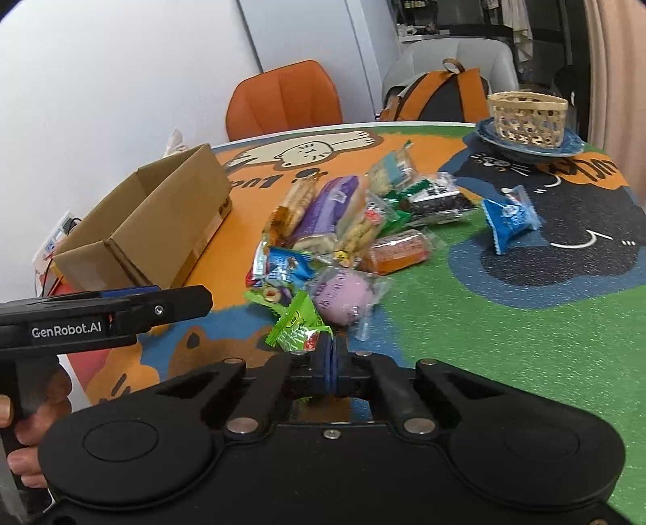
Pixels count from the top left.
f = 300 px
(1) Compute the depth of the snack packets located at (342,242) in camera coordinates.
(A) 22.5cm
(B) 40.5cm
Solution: A
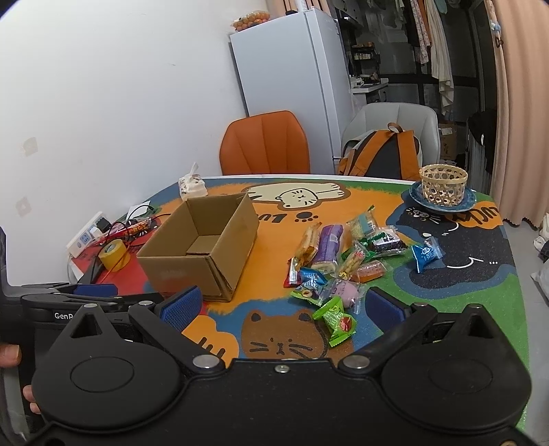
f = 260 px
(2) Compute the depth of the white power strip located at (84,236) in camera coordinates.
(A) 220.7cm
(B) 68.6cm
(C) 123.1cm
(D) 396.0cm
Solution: B
